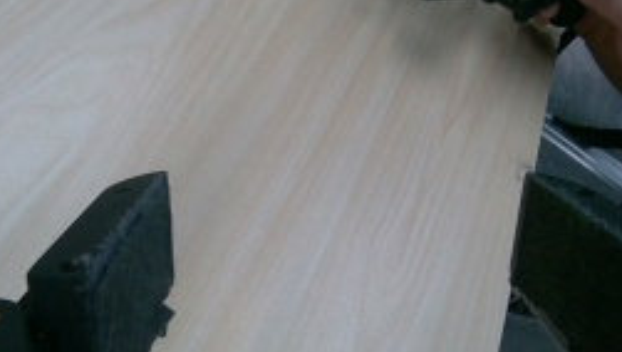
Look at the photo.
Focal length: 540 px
Question: From the camera, how far is the spot at column 350, row 105?
Answer: Depth: 0.313 m.

Question: I need to know: is the spot at column 355, row 259 nearer the camera than the spot at column 543, row 281 is? Return a boolean.
Answer: false

Question: Estimate the distance from the camera to the spot at column 427, row 167.
Answer: It's roughly 0.317 m from the lens.

Question: Compute the depth of the spot at column 437, row 149 in camera coordinates.
Answer: About 0.326 m.

